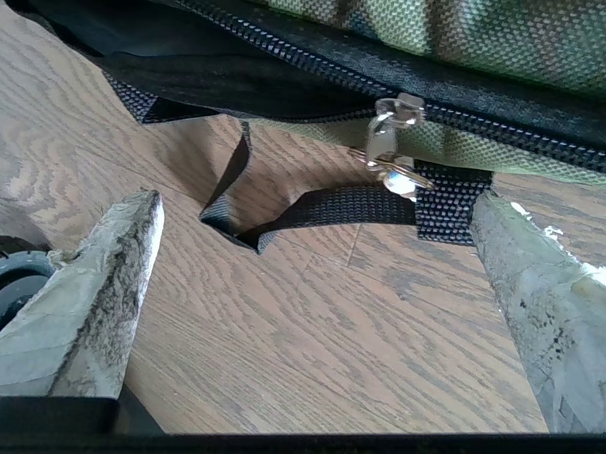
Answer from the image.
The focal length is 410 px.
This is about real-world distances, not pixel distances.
From point (152, 48), how far is point (194, 385)?
42.8 cm.

Checking: how far is point (311, 306) from my camera right now?
33.7 cm.

Camera distance of point (152, 48)?
12.1 cm.

Give the depth of point (165, 358) relative to the camera.
47.0 cm.

